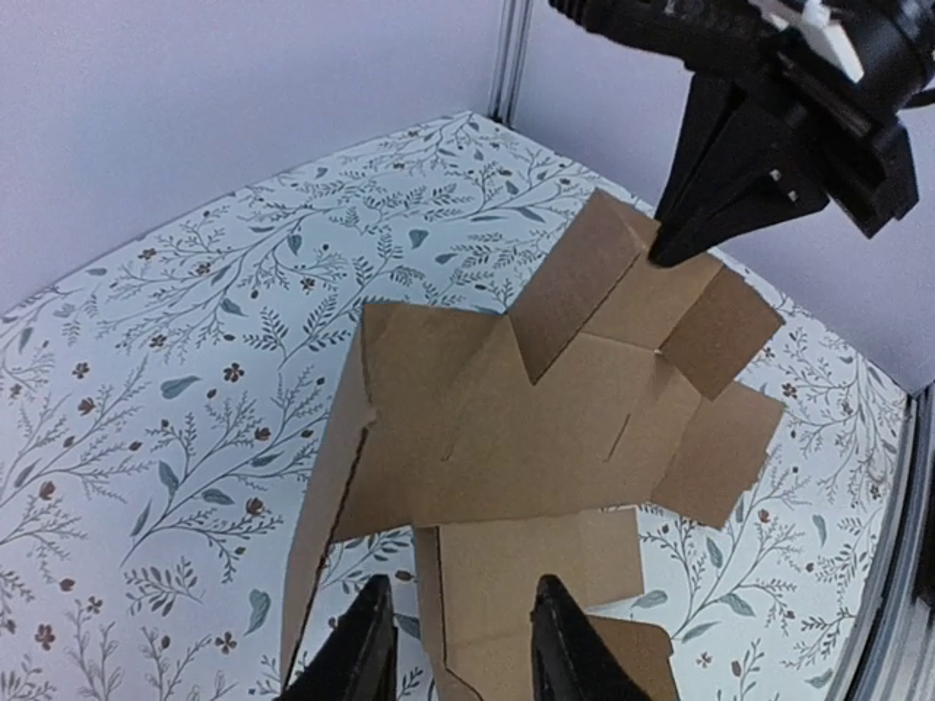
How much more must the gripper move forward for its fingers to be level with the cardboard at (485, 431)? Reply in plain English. 10.6 centimeters ahead.
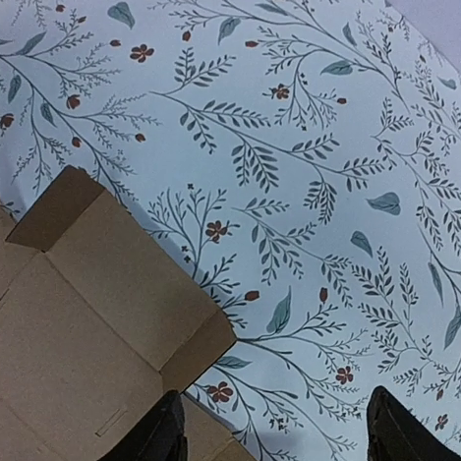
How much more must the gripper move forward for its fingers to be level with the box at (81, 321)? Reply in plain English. 7.9 centimeters ahead.
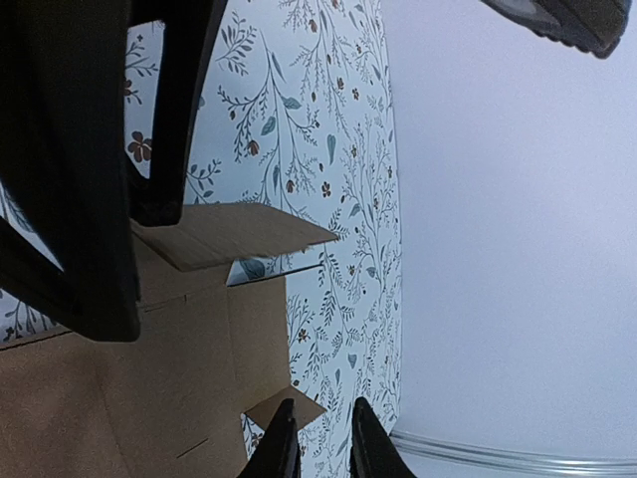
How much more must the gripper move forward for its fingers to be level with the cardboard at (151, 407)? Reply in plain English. 4.8 centimeters ahead.
